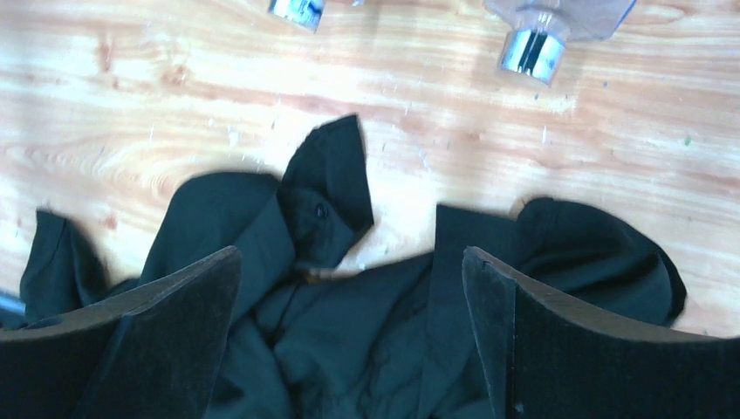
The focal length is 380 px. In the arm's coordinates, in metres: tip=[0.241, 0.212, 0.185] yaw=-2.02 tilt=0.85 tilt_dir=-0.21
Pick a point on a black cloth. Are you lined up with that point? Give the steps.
Black cloth: pixel (350, 348)
Going straight down, the gripper lands at: (413, 222)
Error right in the image ≈ -0.041 m
Error up in the image ≈ -0.093 m
Image right, in the arm's axes = (cos(yaw), sin(yaw)) = (cos(-2.02), sin(-2.02)) = (-0.434, -0.901)
Image up, in the arm's axes = (-sin(yaw), cos(yaw)) = (0.901, -0.434)
Move = error right × image right + error up × image up = -0.041 × (-0.434, -0.901) + (-0.093) × (0.901, -0.434) = (-0.066, 0.077) m
Goal = tip + move = (0.241, 0.212) + (-0.066, 0.077) = (0.175, 0.289) m
Length of the move = √((-0.066)² + 0.077²) = 0.101 m
Lined up (within 0.02 m)? 0.101 ≥ 0.02, so no
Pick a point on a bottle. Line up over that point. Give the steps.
Bottle: pixel (551, 24)
Going straight down, the gripper lands at: (413, 222)
Error right in the image ≈ 0.086 m
Error up in the image ≈ 0.115 m
Image right, in the arm's axes = (cos(yaw), sin(yaw)) = (cos(-2.02), sin(-2.02)) = (-0.434, -0.901)
Image up, in the arm's axes = (-sin(yaw), cos(yaw)) = (0.901, -0.434)
Move = error right × image right + error up × image up = 0.086 × (-0.434, -0.901) + 0.115 × (0.901, -0.434) = (0.066, -0.127) m
Goal = tip + move = (0.241, 0.212) + (0.066, -0.127) = (0.307, 0.085) m
Length of the move = √(0.066² + (-0.127)²) = 0.143 m
Lined up before moving (within 0.02 m)? 0.143 ≥ 0.02, so no
